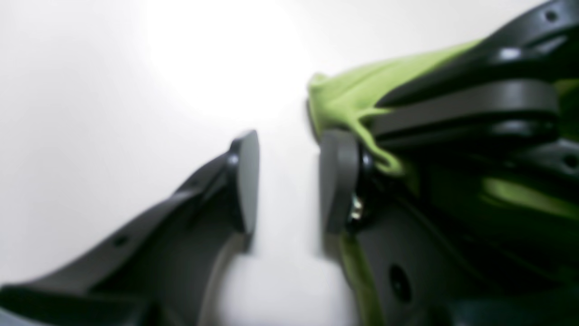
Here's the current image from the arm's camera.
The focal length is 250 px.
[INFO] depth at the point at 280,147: 0.121 metres
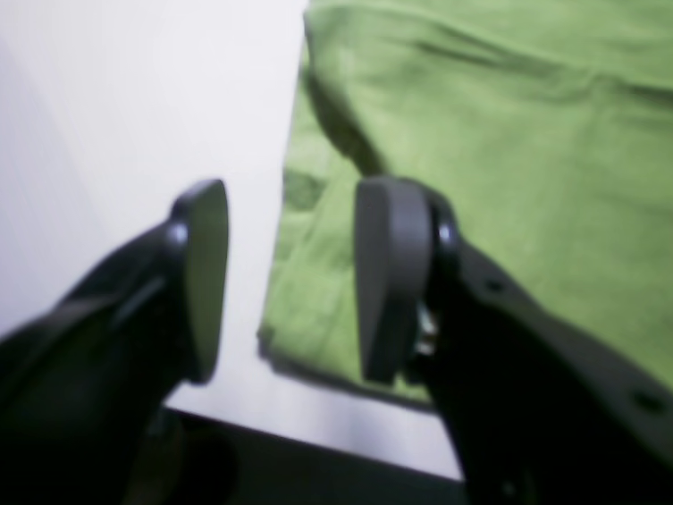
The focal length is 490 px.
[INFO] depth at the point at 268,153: 0.210 metres
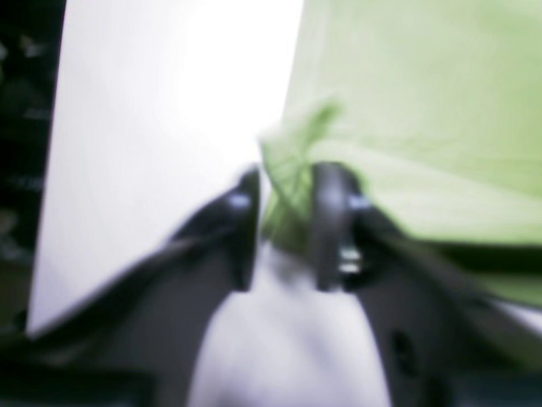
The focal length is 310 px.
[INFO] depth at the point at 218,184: 0.232 metres
